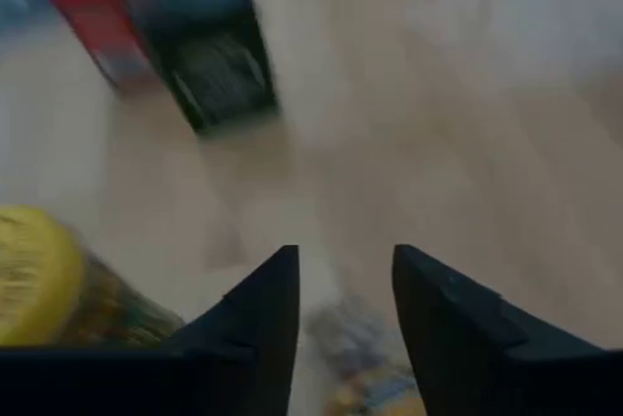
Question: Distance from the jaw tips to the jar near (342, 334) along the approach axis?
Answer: Approx. 6.6 centimeters.

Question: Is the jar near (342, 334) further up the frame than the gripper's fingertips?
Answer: No.

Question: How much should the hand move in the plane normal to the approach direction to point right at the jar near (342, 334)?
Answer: 0.5 centimeters right, then 7.8 centimeters down.

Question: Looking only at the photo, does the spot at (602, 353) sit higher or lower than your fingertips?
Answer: Lower.

